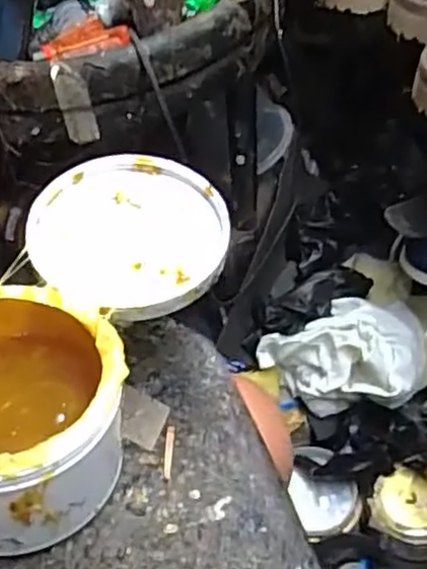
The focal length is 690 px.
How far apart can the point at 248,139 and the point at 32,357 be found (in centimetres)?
38.8

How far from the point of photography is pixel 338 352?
0.730 metres

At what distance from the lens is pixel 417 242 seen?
65.7 centimetres

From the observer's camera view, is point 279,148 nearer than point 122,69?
No

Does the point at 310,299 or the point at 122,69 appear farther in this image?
the point at 310,299

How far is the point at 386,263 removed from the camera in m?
0.838

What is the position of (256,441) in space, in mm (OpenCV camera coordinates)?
(24, 91, 398)

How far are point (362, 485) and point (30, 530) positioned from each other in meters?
0.519

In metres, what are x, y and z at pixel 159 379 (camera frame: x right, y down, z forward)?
(-0.032, 0.057, 0.416)

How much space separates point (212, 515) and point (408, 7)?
1.485 feet

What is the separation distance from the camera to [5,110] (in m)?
0.553

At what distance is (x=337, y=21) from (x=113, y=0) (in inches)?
19.73

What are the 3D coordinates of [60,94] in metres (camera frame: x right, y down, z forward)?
(-0.120, -0.149, 0.542)

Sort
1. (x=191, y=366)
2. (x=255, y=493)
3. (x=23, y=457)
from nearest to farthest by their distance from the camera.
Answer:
(x=23, y=457)
(x=255, y=493)
(x=191, y=366)

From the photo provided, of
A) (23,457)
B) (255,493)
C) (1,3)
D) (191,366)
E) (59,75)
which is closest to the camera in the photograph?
(23,457)

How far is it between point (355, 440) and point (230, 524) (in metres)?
0.407

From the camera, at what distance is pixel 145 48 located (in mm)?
534

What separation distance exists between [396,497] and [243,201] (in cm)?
36.2

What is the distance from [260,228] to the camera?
77.7 centimetres

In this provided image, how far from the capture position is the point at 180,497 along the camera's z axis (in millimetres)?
362

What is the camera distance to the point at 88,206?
39.8 cm

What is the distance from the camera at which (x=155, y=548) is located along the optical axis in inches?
13.28
